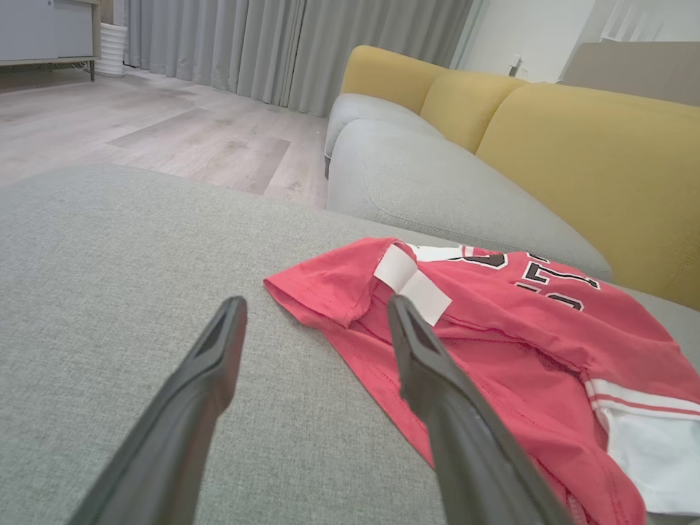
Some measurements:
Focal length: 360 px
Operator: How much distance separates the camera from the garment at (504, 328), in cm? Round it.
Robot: 25 cm
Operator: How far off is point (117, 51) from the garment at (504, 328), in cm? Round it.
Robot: 351 cm
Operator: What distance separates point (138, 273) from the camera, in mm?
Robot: 255 mm
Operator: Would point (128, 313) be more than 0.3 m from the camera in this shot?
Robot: no
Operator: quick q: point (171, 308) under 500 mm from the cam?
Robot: yes
